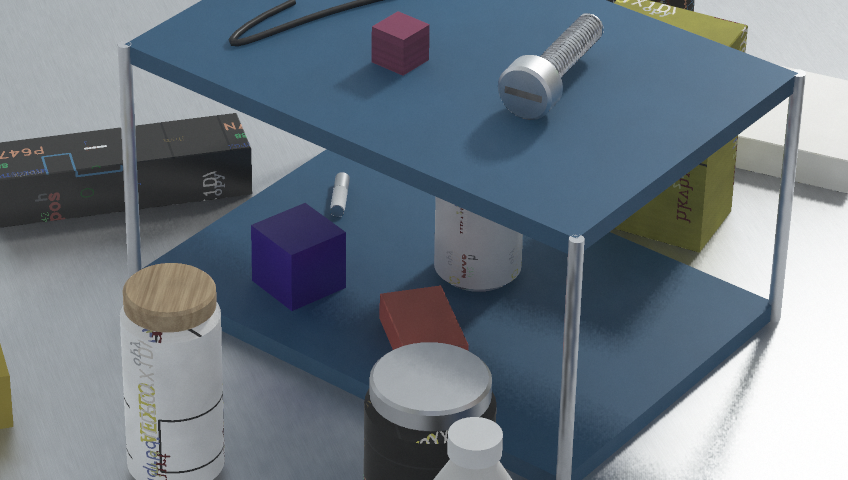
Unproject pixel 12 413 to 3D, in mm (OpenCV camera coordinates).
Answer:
(-266, 112, 1898)

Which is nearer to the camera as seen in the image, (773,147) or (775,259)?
(775,259)

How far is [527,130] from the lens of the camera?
1847 millimetres

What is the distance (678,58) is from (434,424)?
35.5 centimetres

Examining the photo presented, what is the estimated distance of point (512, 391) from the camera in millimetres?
1923

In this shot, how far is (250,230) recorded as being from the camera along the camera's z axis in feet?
6.810

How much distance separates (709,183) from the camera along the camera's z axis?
2.061 metres

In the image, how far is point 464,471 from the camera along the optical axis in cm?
160.4

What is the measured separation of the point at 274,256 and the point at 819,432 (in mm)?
384

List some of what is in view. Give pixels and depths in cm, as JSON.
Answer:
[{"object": "block", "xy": [400, 43], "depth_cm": 188.8}, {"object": "jar", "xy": [421, 408], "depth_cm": 170.2}]

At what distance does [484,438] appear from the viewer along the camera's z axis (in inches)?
63.03

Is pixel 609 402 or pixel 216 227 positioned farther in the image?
pixel 216 227

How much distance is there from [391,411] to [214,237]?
1.297 ft

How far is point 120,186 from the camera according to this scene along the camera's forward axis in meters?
2.104

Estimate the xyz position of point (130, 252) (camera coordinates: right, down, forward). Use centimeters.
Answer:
(-20.1, 0.9, 201.4)

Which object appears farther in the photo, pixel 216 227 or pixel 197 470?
pixel 216 227

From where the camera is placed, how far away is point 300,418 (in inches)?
75.47

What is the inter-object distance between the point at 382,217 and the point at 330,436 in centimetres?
24.1
